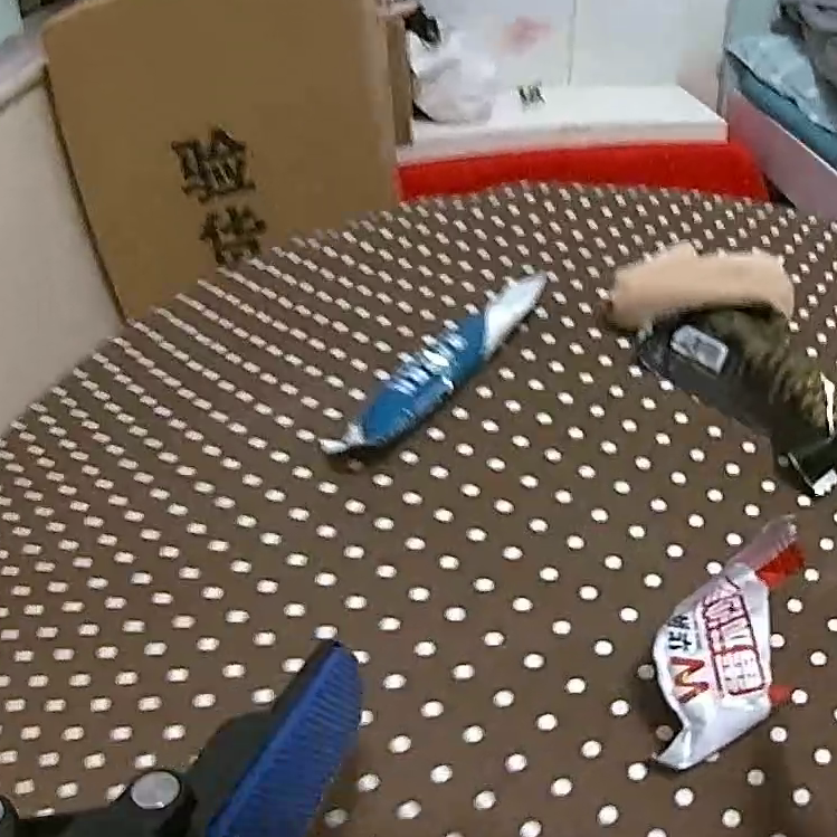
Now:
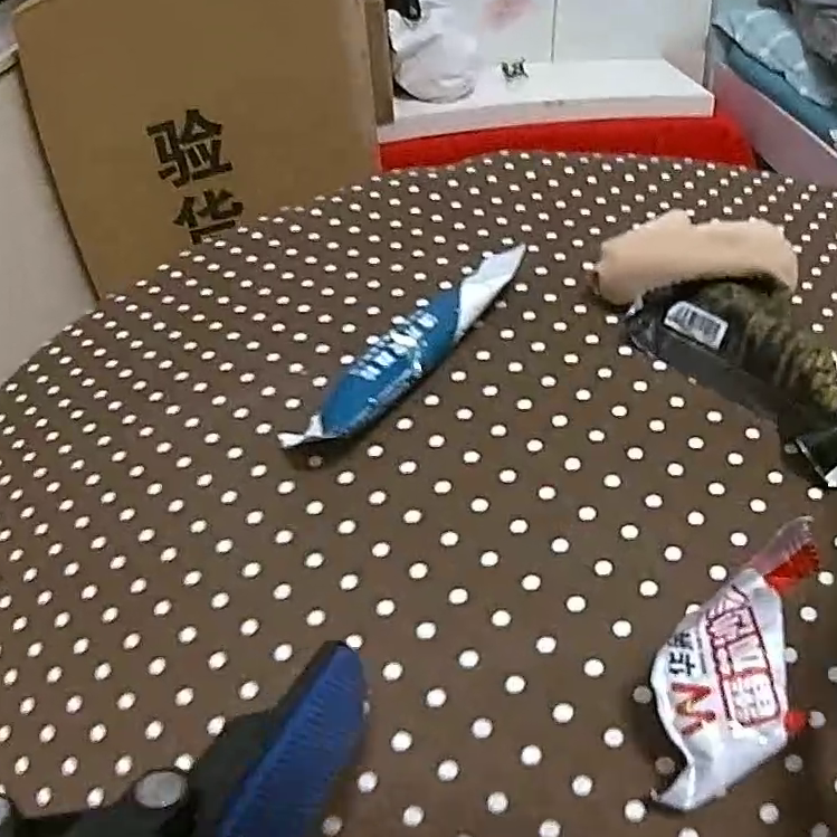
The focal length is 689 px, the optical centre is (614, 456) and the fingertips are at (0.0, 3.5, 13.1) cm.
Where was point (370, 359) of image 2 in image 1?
[404, 374]
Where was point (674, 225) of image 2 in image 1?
[682, 256]
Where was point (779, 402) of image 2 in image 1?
[773, 420]
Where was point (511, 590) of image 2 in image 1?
[531, 581]
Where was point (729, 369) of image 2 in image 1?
[729, 389]
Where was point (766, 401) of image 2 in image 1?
[761, 418]
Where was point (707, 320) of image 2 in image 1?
[710, 344]
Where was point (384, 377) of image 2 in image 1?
[418, 391]
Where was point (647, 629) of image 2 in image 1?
[651, 615]
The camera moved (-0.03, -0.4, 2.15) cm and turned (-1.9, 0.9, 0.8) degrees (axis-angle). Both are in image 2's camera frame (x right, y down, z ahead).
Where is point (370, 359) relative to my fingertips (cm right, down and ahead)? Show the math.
Same point in image 1: (404, 374)
Lens distortion: too large to triangulate
Depth ≈ 18.5 cm
Right of the camera ≈ -6.9 cm
Down from the camera ≈ -2.7 cm
Offset = (right, down, depth) - fingertips = (-6.9, -2.7, 18.5) - (0.0, 3.5, 13.1) = (-6.9, -6.2, 5.4) cm
Between the fingers? no
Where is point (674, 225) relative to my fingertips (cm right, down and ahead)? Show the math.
Same point in image 1: (682, 256)
Lens distortion: small
Without the rotation = (682, 256) rotated by (1.9, -0.9, -0.8) degrees = (669, 230)
Shift in x = 669 - 674 = -5 px, too small to triangulate
Depth ≈ 23.2 cm
Right of the camera ≈ 2.1 cm
Down from the camera ≈ -8.1 cm
Offset = (right, down, depth) - fingertips = (2.1, -8.1, 23.2) - (0.0, 3.5, 13.1) = (2.1, -11.6, 10.1) cm
Between the fingers? no
